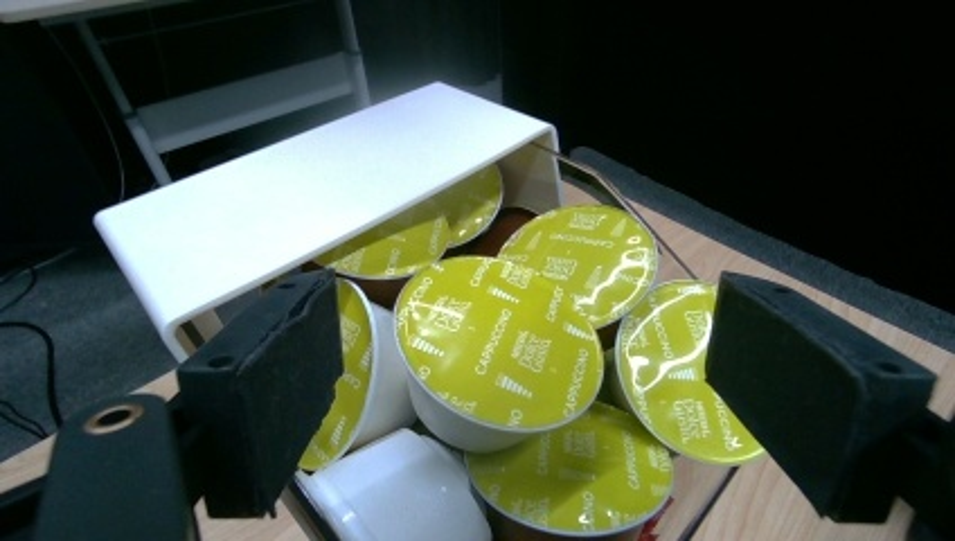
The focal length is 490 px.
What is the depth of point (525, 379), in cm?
11.2
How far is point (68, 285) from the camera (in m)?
1.449
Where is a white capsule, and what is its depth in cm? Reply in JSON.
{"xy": [388, 497], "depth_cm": 11.0}
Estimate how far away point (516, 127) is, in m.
0.176
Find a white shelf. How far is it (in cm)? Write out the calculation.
Location: (305, 192)
Edge pixels: (133, 288), (542, 122)
Span in pixels = sqrt((542 - 133)^2 + (288 - 122)^2) = 441 px
Real span: about 13.6 cm
Depth = focal length * real span / span in pixels = 490 * 13.6 / 441 = 15.1 cm
